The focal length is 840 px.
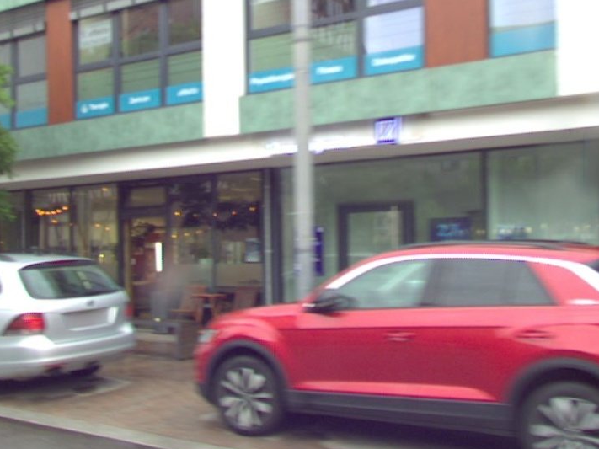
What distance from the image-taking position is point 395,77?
11.8m

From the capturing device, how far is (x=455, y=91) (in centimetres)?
1137

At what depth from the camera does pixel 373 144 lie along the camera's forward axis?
12.2 meters

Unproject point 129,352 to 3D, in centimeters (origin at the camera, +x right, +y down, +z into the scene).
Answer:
(-186, 136, 909)

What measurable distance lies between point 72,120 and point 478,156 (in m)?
7.36

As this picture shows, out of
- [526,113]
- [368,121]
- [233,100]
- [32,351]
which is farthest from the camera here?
[233,100]

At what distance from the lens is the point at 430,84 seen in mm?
11568

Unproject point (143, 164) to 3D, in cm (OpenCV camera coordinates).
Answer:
(-274, -102, 1460)

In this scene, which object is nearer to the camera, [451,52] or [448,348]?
[448,348]

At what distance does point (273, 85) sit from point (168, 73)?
16.7ft

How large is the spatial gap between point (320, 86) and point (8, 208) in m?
5.29

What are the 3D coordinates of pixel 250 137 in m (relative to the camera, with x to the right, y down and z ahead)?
(-0.79, -1.34, 13.41)

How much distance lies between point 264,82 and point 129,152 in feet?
9.95

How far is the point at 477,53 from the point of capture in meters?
11.4

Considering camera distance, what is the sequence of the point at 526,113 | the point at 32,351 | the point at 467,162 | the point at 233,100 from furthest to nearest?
1. the point at 467,162
2. the point at 233,100
3. the point at 526,113
4. the point at 32,351

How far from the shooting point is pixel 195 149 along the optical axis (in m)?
14.0

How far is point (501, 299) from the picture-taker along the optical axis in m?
5.83

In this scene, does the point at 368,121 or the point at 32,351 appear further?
the point at 368,121

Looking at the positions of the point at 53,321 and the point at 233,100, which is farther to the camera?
the point at 233,100

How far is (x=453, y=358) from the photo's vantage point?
5918mm

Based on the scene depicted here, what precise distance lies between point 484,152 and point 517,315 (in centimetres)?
721

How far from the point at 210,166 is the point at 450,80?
4547 millimetres

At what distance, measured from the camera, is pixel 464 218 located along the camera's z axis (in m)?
14.7
